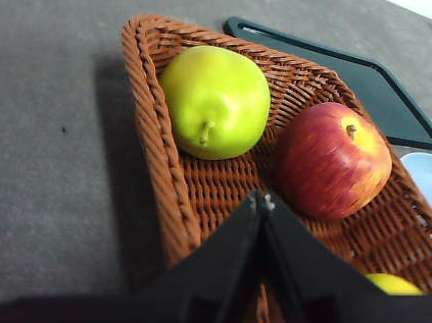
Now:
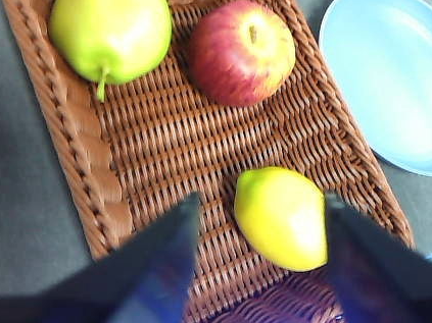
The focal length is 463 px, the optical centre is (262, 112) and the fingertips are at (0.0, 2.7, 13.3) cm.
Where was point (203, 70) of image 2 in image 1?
[299, 158]
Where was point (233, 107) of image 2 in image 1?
[312, 220]
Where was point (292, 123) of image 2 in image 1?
[382, 252]
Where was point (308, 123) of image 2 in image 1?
[404, 252]
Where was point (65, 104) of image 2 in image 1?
[171, 135]
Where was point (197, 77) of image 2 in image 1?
[286, 172]
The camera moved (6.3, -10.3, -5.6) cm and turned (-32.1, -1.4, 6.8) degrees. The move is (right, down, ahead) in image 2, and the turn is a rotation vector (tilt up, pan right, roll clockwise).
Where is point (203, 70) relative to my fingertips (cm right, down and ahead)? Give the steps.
Match in image 1: (299, 158)
Lens distortion: small
Corrected for the turn = (299, 158) rotated by (32.1, 1.4, -6.8) degrees = (304, -124)
Shift in y = -124 − 70 = -194 px
Pixels from centre = -124 − 112 = -236 px
Depth = (focal length × move down − pixels from centre × move ahead) / shift = (463 × (-10.3) − (-236) × (-5.6)) / (-194) = (-4768.9 − 1321.6) / (-194) = -6090.5 / (-194) = 31.4 cm
Right of the camera = (x − centre x) × depth / focal length = (203 − 262) × 31.4 / 463 = -4.0 cm
Down from the camera = (y − centre y) × depth / focal length = (70 − 112) × 31.4 / 463 = -2.8 cm
Offset = (right, down, depth) − fingertips = (-4.0, -2.8, 31.4) − (0.0, 2.7, 13.3) = (-4.0, -5.5, 18.1) cm
Would closing now pinch that exact spot? no
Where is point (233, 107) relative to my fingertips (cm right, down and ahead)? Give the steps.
Match in image 1: (312, 220)
Lens distortion: small
Corrected for the turn = (312, 220) rotated by (32.1, 1.4, -6.8) degrees = (322, -55)
Shift in y = -55 − 107 = -162 px
Pixels from centre = -55 − 112 = -167 px
Depth = (focal length × move down − pixels from centre × move ahead) / shift = (463 × (-10.3) − (-167) × (-5.6)) / (-162) = (-4768.9 − 935.2) / (-162) = -5704.1 / (-162) = 35.2 cm
Right of the camera = (x − centre x) × depth / focal length = (233 − 262) × 35.2 / 463 = -2.2 cm
Down from the camera = (y − centre y) × depth / focal length = (107 − 112) × 35.2 / 463 = -0.4 cm
Offset = (right, down, depth) − fingertips = (-2.2, -0.4, 35.2) − (0.0, 2.7, 13.3) = (-2.2, -3.1, 21.9) cm
Would closing now pinch that exact spot? no
